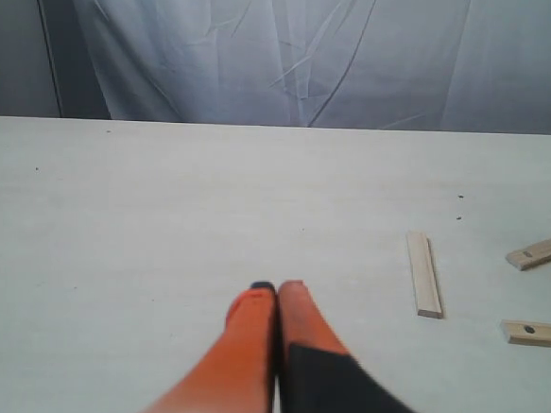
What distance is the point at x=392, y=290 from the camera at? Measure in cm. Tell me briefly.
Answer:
Somewhere near 39.8 cm.
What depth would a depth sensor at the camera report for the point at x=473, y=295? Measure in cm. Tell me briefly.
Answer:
39.9 cm, roughly.
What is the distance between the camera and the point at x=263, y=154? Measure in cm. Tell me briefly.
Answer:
Roughly 60.1 cm from the viewpoint.
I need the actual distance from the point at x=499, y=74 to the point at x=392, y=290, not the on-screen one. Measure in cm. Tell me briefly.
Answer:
It's about 54.5 cm.
